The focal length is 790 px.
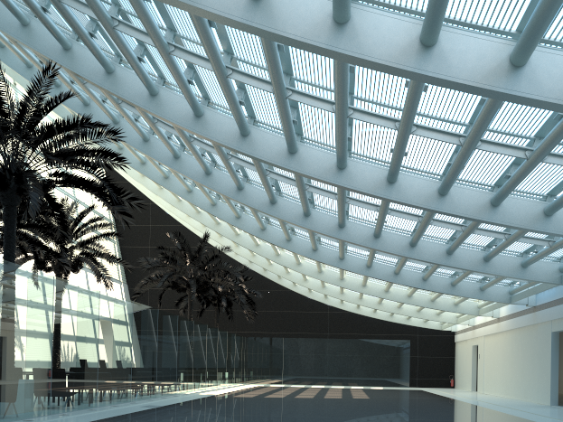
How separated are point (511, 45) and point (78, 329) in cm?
1083

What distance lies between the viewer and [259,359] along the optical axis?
43.6 metres

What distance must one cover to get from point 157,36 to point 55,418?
22.2ft

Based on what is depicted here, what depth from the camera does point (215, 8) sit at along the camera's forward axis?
905 cm

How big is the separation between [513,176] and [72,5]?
729 cm

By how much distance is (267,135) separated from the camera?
1516 cm

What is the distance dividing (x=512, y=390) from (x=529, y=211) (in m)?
16.4

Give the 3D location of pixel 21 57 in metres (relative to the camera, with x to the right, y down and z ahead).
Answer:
(-6.84, -3.95, 21.72)

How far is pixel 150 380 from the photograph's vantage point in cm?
2215

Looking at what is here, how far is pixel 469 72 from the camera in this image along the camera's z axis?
869cm

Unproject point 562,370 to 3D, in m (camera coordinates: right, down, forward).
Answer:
(13.67, 7.66, 37.65)

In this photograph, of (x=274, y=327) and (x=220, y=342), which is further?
(x=274, y=327)

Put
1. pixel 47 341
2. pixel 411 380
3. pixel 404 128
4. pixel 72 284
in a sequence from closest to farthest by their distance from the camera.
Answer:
pixel 404 128, pixel 47 341, pixel 72 284, pixel 411 380

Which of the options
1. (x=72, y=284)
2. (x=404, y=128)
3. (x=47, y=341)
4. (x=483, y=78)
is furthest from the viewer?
(x=72, y=284)

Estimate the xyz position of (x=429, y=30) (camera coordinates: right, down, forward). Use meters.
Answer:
(1.49, -1.78, 8.41)

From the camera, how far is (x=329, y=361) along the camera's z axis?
1704 inches

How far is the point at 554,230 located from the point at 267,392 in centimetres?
1893

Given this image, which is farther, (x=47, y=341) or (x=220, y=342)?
(x=220, y=342)

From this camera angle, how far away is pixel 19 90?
118ft

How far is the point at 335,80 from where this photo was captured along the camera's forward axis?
35.0 feet

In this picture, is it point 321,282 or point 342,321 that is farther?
point 342,321

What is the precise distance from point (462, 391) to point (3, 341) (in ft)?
94.2

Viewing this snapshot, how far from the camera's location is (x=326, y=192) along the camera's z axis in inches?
712
